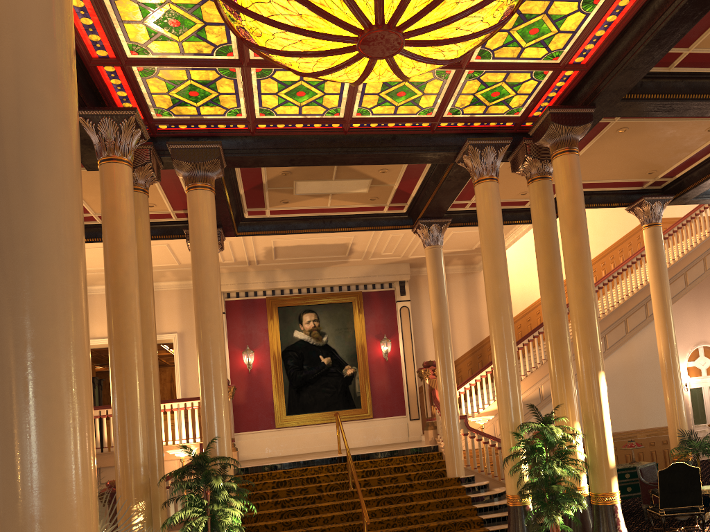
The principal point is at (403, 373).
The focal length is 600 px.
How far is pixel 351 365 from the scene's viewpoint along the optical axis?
16.1 meters

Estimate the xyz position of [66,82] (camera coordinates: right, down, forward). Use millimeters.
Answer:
(-1281, -1094, 2269)

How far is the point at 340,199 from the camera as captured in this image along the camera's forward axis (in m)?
10.9

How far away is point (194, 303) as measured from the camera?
7712 millimetres

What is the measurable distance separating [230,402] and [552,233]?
272 inches

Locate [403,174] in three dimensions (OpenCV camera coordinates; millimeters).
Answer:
(-23, -3345, 10117)

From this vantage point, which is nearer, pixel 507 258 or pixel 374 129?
pixel 374 129

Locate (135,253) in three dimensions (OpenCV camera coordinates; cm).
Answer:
(-306, -137, 688)

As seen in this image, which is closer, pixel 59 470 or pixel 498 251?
pixel 59 470

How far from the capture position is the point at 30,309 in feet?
6.79

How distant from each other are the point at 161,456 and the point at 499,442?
20.9 feet

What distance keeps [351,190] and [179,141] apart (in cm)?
353

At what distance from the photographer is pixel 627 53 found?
6.88m

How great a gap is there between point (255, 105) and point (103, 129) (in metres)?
1.79

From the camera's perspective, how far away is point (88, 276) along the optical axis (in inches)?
565

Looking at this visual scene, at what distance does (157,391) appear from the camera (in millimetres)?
7541

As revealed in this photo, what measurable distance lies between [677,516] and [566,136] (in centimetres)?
552

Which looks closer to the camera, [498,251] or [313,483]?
[498,251]

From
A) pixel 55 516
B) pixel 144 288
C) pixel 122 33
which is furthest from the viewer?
pixel 144 288

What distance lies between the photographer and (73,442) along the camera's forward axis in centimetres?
212

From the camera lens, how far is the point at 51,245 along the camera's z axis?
214 cm

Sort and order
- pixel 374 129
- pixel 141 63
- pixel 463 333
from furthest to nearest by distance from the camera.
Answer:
pixel 463 333
pixel 374 129
pixel 141 63

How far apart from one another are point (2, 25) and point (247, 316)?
45.4 ft
